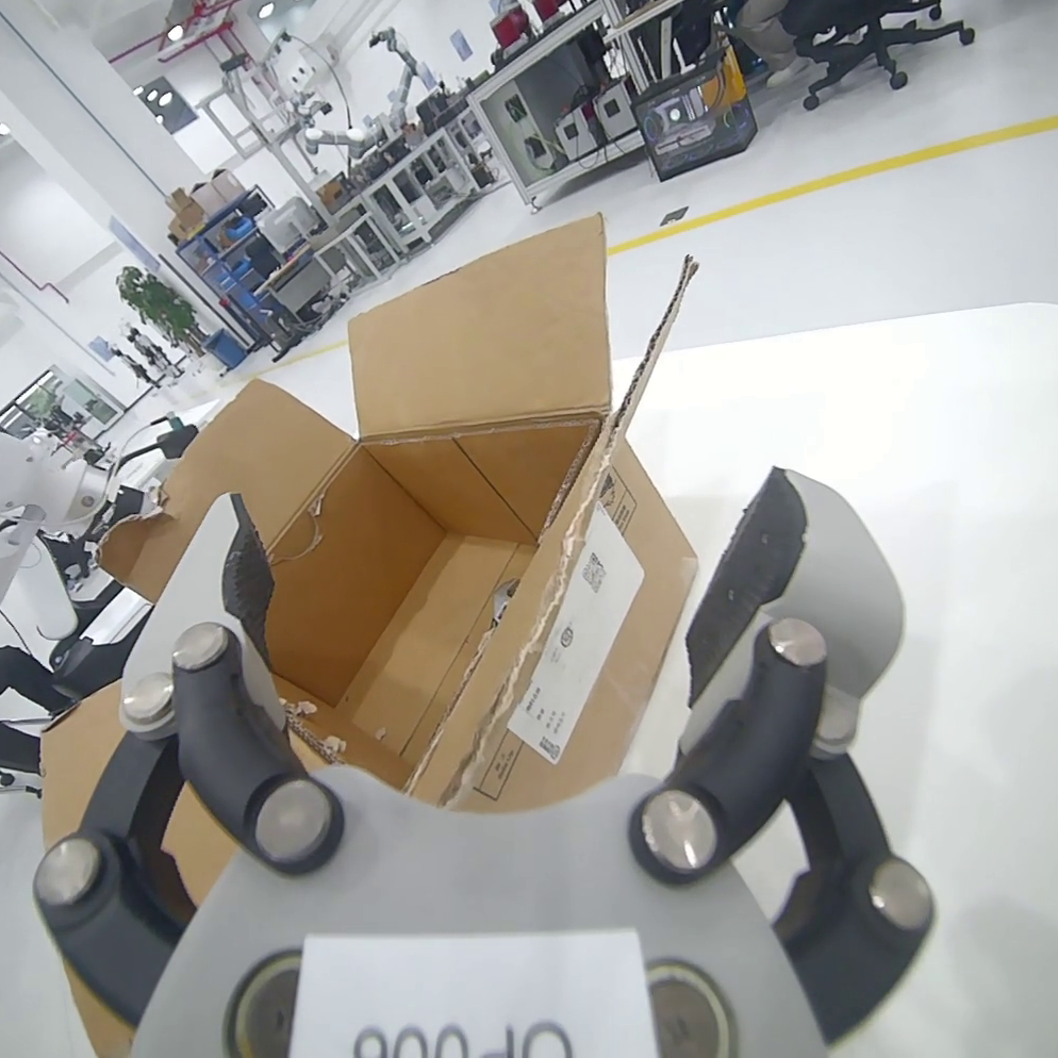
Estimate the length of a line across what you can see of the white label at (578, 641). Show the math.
Real span ~ 12.8 cm
Endpoints: (536, 750), (621, 535)
Apparent span = sqrt((621 - 536)**2 + (750 - 535)**2) = 231 px
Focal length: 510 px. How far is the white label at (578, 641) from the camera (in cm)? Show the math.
Depth = focal length * real span / apparent span = 510 * 12.8 / 231 = 28.3 cm
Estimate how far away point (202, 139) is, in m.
5.570
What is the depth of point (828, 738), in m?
0.070
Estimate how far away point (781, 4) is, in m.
2.297
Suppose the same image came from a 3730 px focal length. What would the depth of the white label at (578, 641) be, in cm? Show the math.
Depth = focal length * real span / apparent span = 3730 * 12.8 / 231 = 206.7 cm
